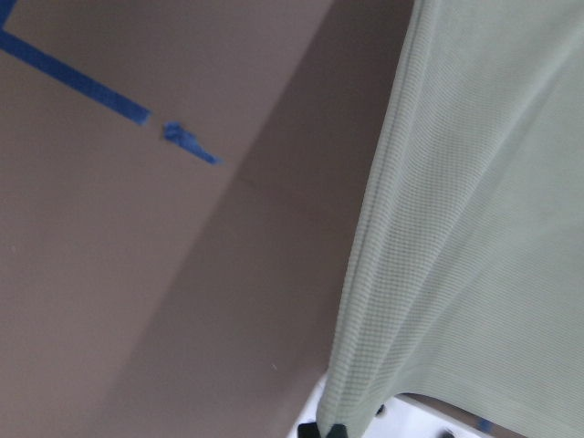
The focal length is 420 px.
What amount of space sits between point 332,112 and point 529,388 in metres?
0.23

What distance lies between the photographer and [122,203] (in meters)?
0.25

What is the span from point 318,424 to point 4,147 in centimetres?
22.2

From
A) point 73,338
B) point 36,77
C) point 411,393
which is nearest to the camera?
point 36,77

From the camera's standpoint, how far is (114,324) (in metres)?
0.26

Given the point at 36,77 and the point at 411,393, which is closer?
the point at 36,77

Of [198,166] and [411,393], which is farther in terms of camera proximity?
[411,393]

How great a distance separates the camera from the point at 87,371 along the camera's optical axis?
0.26 meters

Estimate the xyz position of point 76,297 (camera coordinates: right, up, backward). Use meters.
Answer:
(-0.129, -0.045, -0.254)

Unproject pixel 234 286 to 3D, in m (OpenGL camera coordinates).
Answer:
(-0.036, -0.041, -0.267)

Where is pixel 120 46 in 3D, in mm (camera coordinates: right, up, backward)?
(-96, 98, -238)

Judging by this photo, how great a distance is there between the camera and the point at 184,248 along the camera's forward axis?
0.851 feet

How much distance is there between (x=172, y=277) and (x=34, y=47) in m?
0.15

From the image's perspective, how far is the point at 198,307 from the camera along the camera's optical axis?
0.872 feet

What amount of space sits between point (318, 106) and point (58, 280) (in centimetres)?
18.7

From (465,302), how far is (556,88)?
14.8cm

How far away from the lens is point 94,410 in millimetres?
265

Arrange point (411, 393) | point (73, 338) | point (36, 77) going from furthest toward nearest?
1. point (411, 393)
2. point (73, 338)
3. point (36, 77)

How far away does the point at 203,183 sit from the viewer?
0.837 ft

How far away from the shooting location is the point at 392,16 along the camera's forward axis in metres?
0.26

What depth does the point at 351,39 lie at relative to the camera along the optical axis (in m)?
0.26

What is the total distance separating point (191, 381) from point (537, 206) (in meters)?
0.25
